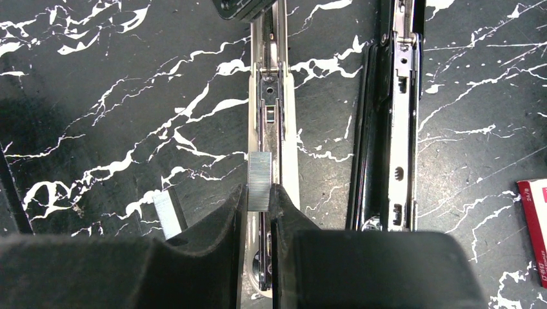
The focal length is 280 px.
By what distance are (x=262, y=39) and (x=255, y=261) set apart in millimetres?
144

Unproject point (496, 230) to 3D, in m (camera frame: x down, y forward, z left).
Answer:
(0.049, 0.182, -0.147)

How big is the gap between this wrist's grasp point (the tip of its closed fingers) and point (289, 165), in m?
0.048

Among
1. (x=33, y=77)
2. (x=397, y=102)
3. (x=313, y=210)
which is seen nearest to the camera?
(x=397, y=102)

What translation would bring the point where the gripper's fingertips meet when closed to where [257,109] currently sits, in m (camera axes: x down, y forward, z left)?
(-0.050, 0.044, 0.004)

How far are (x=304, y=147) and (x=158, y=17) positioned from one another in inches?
6.09

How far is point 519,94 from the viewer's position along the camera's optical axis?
0.193 metres

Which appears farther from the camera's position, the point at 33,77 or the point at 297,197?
the point at 33,77

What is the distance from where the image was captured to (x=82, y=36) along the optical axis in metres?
0.221

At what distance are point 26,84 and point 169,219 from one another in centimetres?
16.2

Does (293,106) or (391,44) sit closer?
(391,44)

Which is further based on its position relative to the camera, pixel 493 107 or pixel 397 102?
pixel 493 107

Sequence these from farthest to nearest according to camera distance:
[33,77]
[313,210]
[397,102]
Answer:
[33,77], [313,210], [397,102]

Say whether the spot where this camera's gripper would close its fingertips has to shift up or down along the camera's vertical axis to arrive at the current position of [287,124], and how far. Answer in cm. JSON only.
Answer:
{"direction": "up", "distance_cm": 3.9}

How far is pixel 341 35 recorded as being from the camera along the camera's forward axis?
206 millimetres

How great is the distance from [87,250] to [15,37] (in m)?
0.289

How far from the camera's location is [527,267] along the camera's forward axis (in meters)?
0.178

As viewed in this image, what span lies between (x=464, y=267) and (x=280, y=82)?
0.160 m

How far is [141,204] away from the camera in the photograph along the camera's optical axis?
20.0 cm

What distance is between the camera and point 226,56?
0.690 feet

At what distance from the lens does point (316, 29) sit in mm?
208

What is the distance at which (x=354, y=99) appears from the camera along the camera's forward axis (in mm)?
200

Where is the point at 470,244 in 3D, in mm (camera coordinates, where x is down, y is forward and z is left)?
(57, 182, -130)

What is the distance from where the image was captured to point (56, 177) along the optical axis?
0.207m

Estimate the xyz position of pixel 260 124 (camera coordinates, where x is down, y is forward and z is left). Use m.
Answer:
(-0.021, 0.178, 0.009)

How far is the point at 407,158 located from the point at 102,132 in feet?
0.699

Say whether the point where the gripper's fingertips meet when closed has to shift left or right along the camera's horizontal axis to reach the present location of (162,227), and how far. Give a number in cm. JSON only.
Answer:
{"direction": "left", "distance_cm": 6.8}
